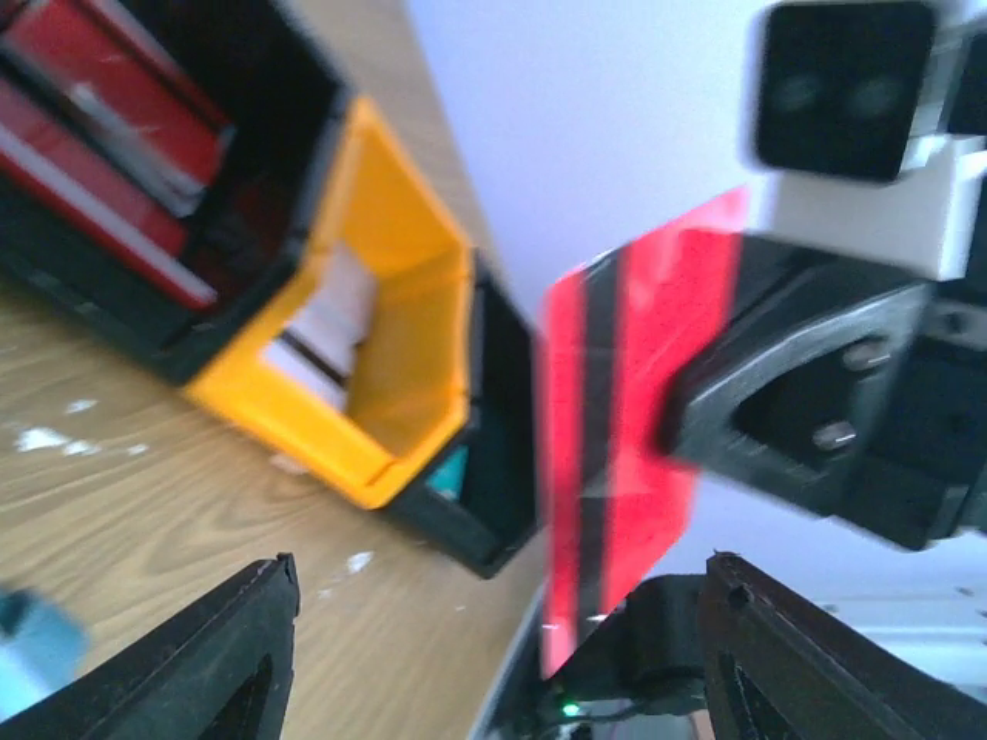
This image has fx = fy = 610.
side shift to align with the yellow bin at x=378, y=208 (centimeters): left 7.0
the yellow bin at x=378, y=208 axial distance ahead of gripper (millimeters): 307
